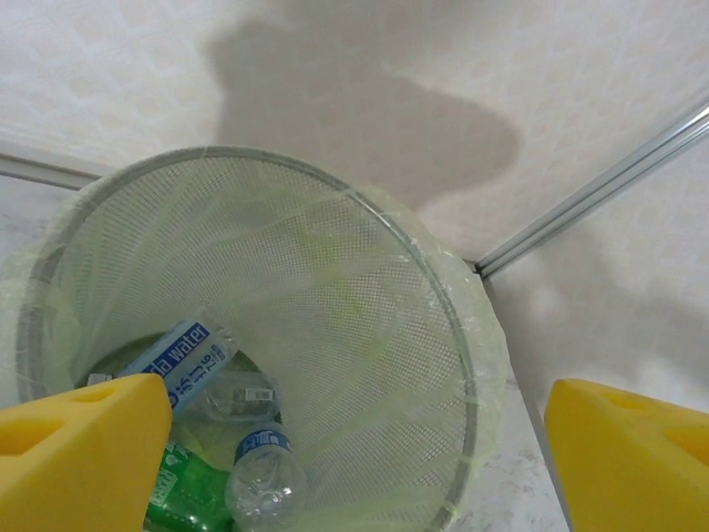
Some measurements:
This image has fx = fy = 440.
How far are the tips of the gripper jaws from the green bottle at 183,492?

Looks like 34.8 centimeters.

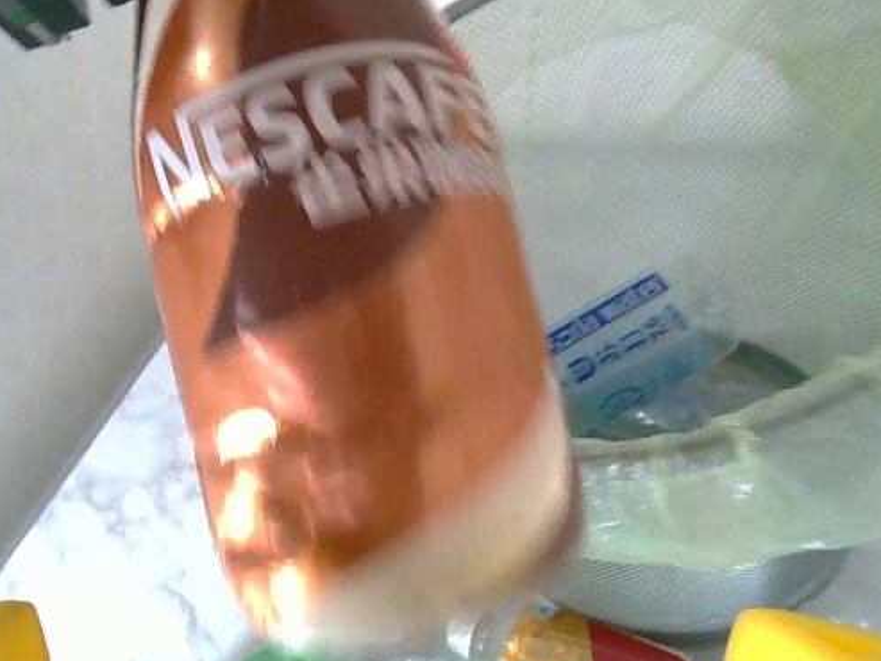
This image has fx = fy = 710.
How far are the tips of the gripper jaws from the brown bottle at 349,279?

Looks like 4.8 centimeters.

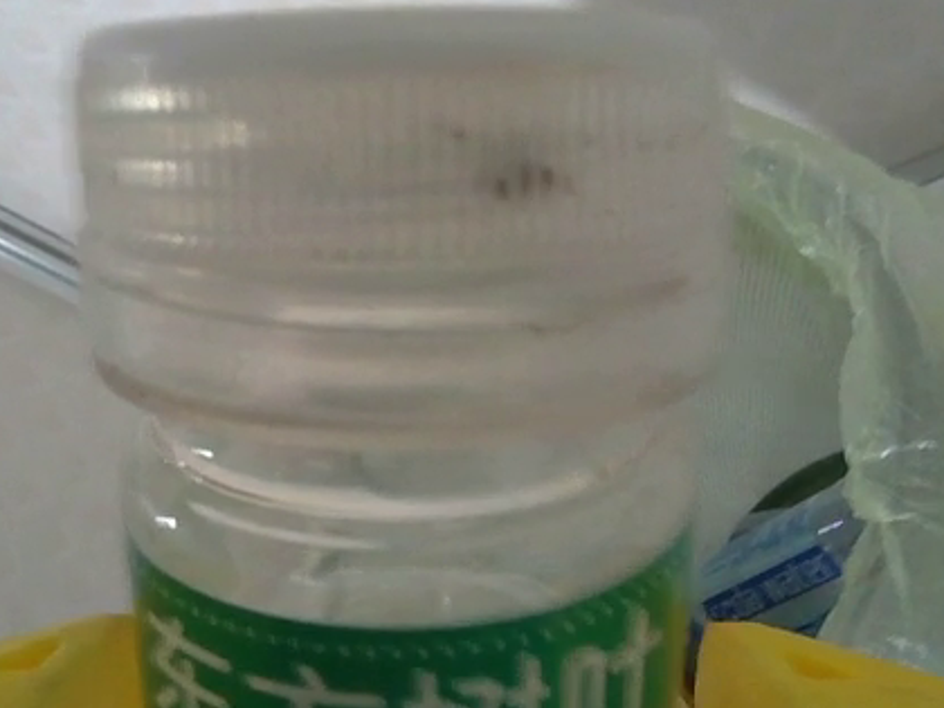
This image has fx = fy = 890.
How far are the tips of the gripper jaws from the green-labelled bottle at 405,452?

Looks like 2.3 centimeters.

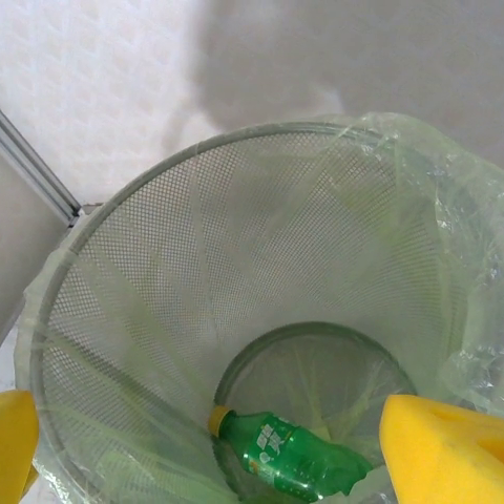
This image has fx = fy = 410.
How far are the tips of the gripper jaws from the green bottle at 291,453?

Looks like 32.1 centimeters.

